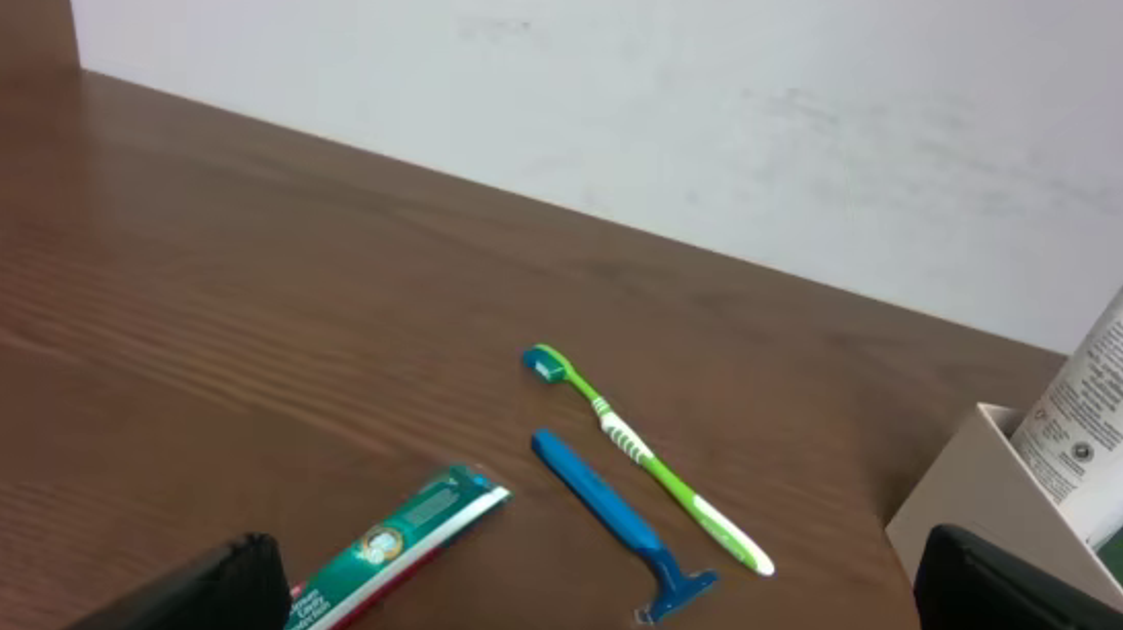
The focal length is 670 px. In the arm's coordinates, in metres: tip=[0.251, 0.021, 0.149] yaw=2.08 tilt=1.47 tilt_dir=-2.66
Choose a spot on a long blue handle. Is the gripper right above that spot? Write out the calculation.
Long blue handle: pixel (561, 458)
Where the gripper would land: below the image
Gap right in the image ≈ 0.028 m
Gap up in the image ≈ 0.184 m
Image right, in the arm's axes = (cos(yaw), sin(yaw)) = (cos(2.08), sin(2.08)) = (-0.487, 0.873)
Image up, in the arm's axes = (-sin(yaw), cos(yaw)) = (-0.873, -0.487)
Move = gap right × image right + gap up × image up = 0.028 × (-0.487, 0.873) + 0.184 × (-0.873, -0.487) = (-0.174, -0.065) m
Target = tip + move = (0.251, 0.021) + (-0.174, -0.065) = (0.077, -0.044) m
Length of the move = √((-0.174)² + (-0.065)²) = 0.186 m
Lined up (within 0.02 m)? 0.186 ≥ 0.02, so no
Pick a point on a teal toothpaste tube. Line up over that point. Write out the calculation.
Teal toothpaste tube: pixel (460, 497)
Where the gripper would land: below the image
Gap right in the image ≈ -0.017 m
Gap up in the image ≈ 0.147 m
Image right, in the arm's axes = (cos(yaw), sin(yaw)) = (cos(2.08), sin(2.08)) = (-0.487, 0.873)
Image up, in the arm's axes = (-sin(yaw), cos(yaw)) = (-0.873, -0.487)
Move = gap right × image right + gap up × image up = -0.017 × (-0.487, 0.873) + 0.147 × (-0.873, -0.487) = (-0.120, -0.086) m
Target = tip + move = (0.251, 0.021) + (-0.120, -0.086) = (0.131, -0.065) m
Length of the move = √((-0.120)² + (-0.086)²) = 0.148 m
Lined up before moving (within 0.02 m)? 0.148 ≥ 0.02, so no
